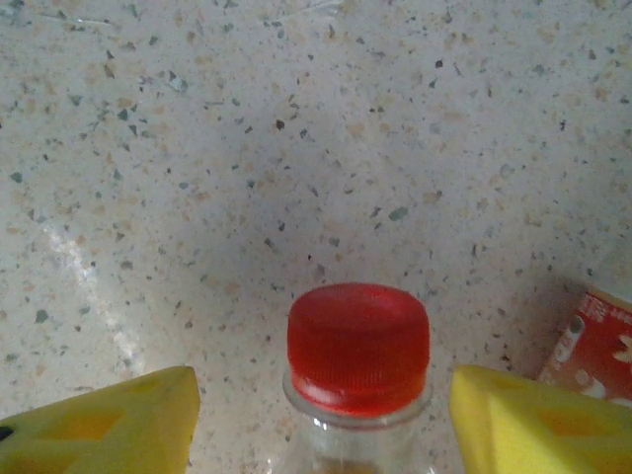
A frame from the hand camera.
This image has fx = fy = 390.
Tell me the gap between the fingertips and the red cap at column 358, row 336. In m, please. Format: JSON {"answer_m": 0.028}
